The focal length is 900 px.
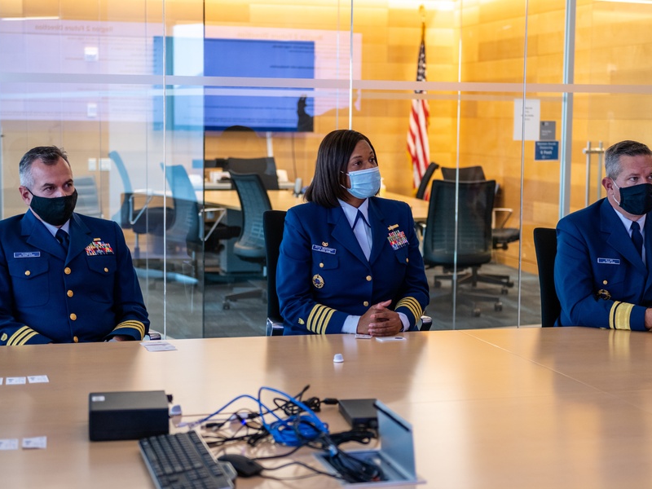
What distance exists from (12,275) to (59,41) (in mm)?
2436

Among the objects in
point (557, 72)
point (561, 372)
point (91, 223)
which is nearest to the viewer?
point (561, 372)

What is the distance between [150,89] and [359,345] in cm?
303

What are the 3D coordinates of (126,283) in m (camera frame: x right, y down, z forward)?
(-0.75, 0.15, 3.39)

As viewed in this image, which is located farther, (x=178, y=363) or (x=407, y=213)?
(x=407, y=213)

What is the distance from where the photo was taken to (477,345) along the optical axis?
2884 mm

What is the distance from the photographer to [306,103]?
5.67m

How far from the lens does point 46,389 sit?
2.27m

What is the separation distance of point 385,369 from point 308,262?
1002 millimetres

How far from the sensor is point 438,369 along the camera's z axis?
2548mm

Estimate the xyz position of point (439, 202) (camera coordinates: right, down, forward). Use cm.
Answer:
(78, -29, 618)

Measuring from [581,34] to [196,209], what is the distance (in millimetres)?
2895

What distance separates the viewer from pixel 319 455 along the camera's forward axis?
5.97 ft

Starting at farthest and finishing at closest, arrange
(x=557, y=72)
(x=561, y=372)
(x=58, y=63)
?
(x=557, y=72), (x=58, y=63), (x=561, y=372)

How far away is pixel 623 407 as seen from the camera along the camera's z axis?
7.16 feet

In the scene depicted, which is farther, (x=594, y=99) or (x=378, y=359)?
(x=594, y=99)

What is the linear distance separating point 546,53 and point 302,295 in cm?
344

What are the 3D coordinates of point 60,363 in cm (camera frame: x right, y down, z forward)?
(-75, 34, 255)

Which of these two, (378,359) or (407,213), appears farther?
(407,213)

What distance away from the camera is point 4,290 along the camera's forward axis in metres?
3.19

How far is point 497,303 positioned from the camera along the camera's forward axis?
20.8 feet

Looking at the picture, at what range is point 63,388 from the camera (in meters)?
2.29

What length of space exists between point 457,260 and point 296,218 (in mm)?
2996
